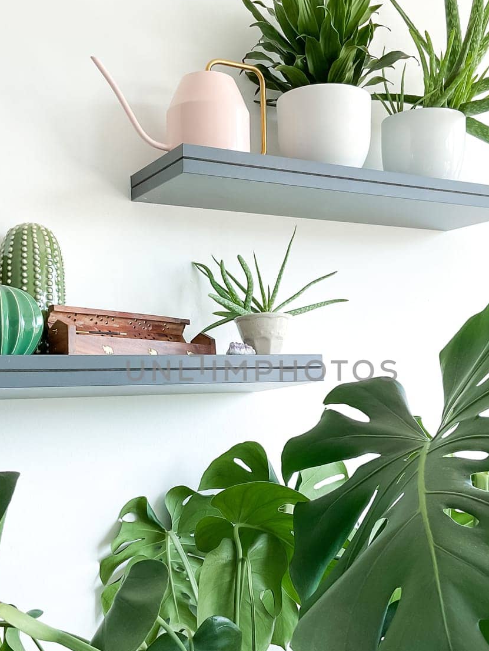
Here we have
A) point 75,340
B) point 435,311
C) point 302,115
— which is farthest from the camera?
point 435,311

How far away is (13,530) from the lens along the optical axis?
1066 millimetres

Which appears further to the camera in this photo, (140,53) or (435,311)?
(435,311)

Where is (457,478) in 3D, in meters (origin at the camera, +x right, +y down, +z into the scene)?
(0.15, 0.11, 0.54)

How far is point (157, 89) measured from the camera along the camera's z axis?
1224 millimetres

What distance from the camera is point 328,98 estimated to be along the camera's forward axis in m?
1.17

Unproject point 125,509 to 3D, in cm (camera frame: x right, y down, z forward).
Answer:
(-18, 27, 113)

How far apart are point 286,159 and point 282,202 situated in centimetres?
11

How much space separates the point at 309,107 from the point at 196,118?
0.19 metres

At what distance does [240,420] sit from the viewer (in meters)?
1.28

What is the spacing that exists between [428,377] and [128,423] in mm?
610

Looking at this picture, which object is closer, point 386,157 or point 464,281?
point 386,157

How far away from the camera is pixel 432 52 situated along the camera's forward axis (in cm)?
132

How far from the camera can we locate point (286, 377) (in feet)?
3.63

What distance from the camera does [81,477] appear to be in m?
1.12

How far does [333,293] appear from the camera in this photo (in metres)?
1.37

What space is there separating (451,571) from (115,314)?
713 mm

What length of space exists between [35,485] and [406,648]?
0.80 metres

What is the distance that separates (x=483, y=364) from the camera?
0.60m

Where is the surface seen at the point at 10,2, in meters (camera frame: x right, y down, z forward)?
(-0.33, -0.46, 1.12)

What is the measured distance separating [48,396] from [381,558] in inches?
28.4

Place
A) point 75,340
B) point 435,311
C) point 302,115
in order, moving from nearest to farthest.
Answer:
1. point 75,340
2. point 302,115
3. point 435,311

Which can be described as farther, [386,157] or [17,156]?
[386,157]
